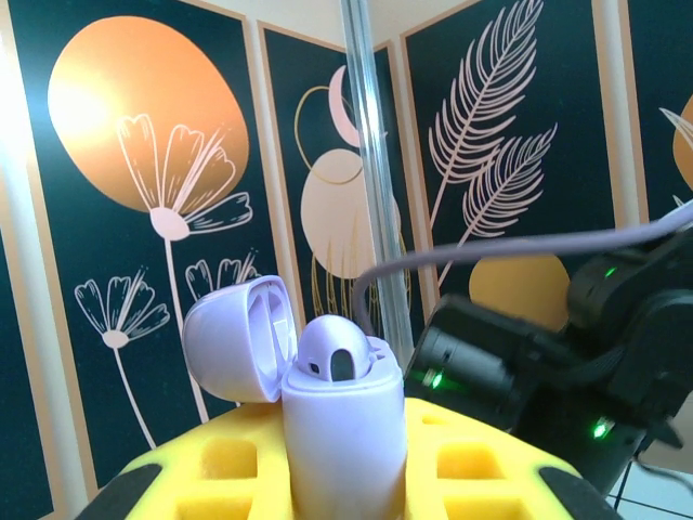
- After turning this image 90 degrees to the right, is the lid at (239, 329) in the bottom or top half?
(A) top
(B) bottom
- (A) top
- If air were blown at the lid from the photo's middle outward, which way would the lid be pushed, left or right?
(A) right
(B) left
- (B) left
